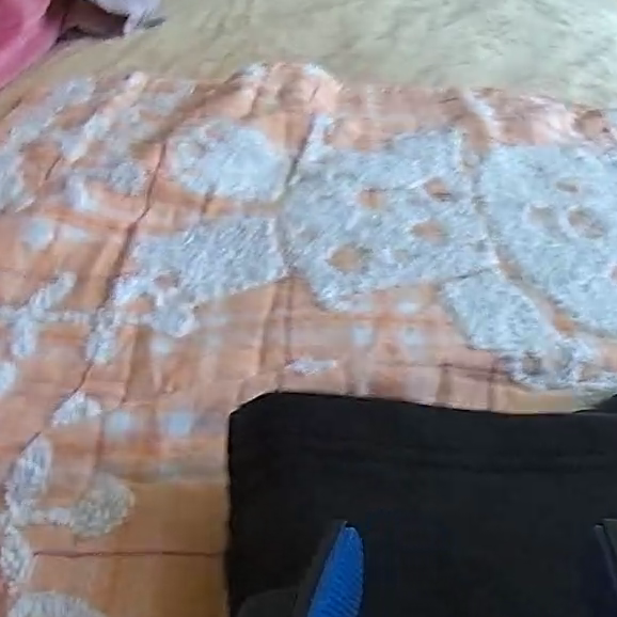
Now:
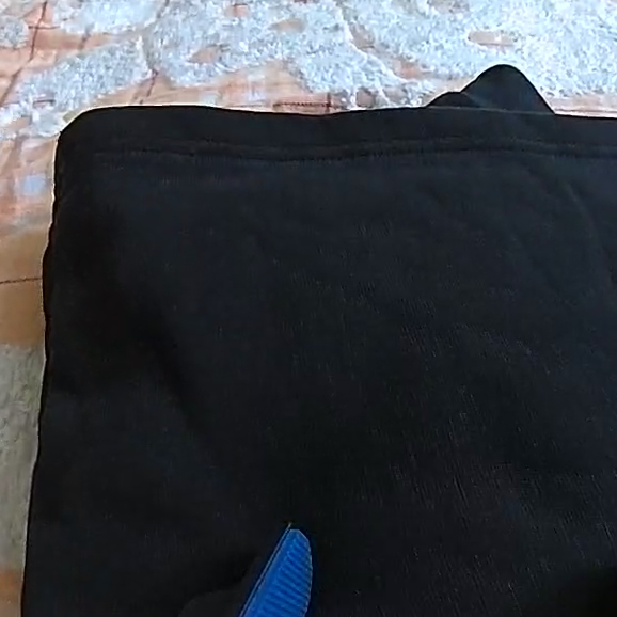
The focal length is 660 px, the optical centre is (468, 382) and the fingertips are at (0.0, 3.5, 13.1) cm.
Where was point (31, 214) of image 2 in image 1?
[180, 460]
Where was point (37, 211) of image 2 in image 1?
[188, 459]
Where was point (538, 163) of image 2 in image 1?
out of view
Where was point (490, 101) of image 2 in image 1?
out of view
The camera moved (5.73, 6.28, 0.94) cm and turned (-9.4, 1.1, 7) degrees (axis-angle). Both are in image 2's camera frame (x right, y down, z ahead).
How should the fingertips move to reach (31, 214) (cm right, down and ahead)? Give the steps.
Same point in image 1: (180, 460)
Lens distortion: too large to triangulate
Estimated depth ≈ 18.7 cm
Right of the camera ≈ -15.2 cm
Down from the camera ≈ -5.8 cm
Offset = (right, down, depth) - fingertips = (-15.2, -5.8, 18.7) - (0.0, 3.5, 13.1) = (-15.2, -9.3, 5.6) cm
Would the fingertips close on that exact spot? no
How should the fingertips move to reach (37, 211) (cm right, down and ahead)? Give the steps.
Same point in image 1: (188, 459)
Lens distortion: too large to triangulate
Estimated depth ≈ 18.7 cm
Right of the camera ≈ -14.9 cm
Down from the camera ≈ -5.9 cm
Offset = (right, down, depth) - fingertips = (-14.9, -5.9, 18.7) - (0.0, 3.5, 13.1) = (-14.9, -9.4, 5.6) cm
Would the fingertips close on that exact spot? no
